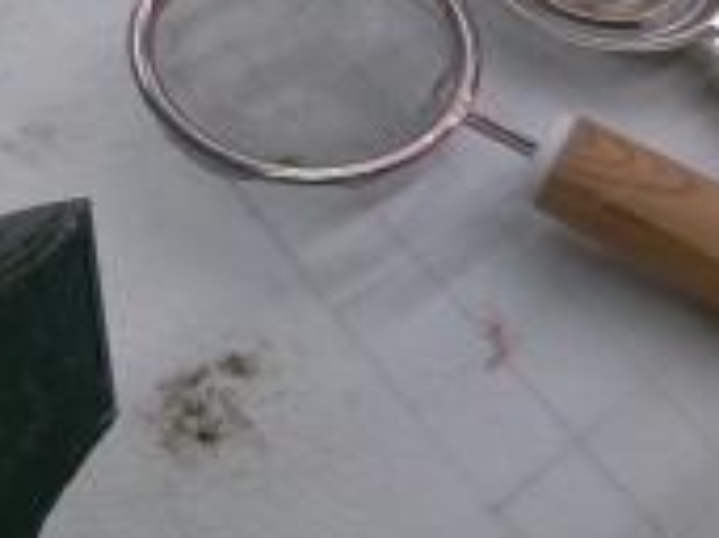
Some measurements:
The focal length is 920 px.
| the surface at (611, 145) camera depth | 169 mm |
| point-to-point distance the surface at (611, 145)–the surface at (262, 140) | 76 mm |
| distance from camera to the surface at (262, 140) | 200 mm |
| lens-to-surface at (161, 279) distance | 185 mm |
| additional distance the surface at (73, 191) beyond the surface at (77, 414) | 102 mm |
